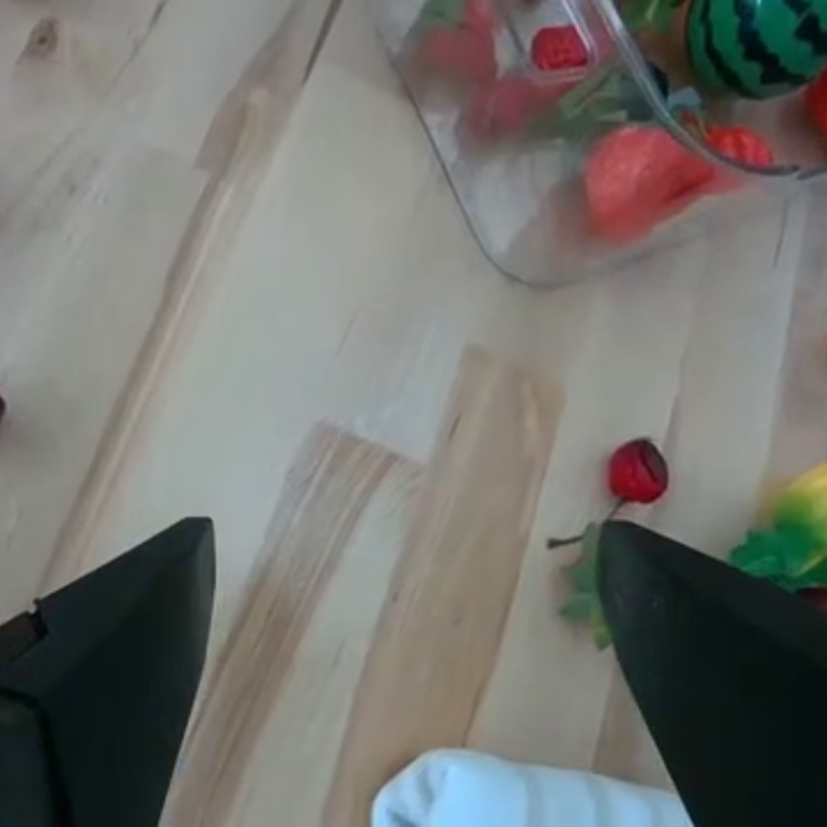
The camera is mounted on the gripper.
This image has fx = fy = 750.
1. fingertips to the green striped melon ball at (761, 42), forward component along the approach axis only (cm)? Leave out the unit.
21.0
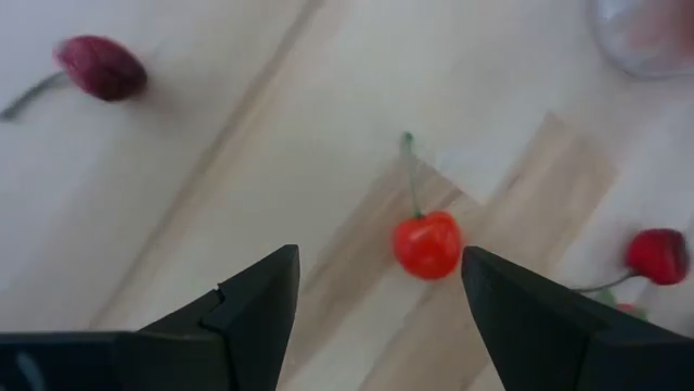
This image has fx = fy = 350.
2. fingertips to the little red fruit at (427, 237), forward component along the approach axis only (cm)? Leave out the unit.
1.8
